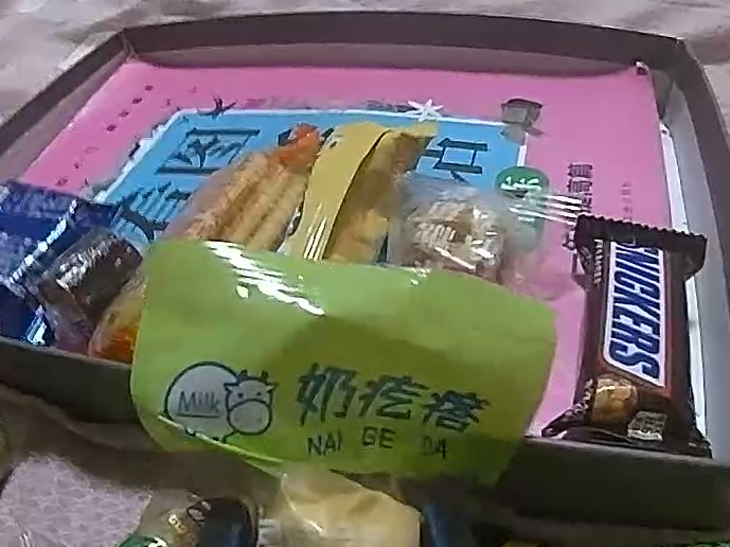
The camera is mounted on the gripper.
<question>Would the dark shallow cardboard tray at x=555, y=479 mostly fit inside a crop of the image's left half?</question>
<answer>no</answer>
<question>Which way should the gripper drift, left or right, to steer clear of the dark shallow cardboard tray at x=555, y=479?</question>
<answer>left</answer>
